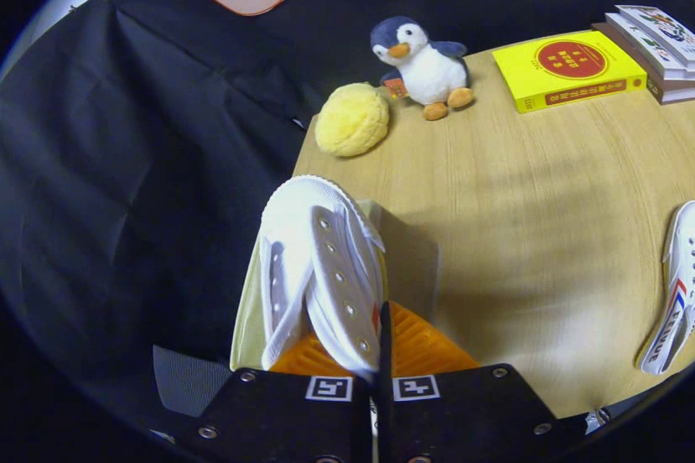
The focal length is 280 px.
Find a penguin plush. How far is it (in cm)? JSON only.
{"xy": [422, 70], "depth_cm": 43.2}
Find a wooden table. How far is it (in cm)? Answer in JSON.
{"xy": [538, 214], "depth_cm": 30.8}
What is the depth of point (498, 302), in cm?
28.1
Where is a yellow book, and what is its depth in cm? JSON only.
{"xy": [568, 70], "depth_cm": 32.6}
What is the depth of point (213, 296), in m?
0.787
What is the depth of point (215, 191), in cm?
84.7
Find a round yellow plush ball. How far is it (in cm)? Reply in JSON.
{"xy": [352, 120], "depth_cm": 49.2}
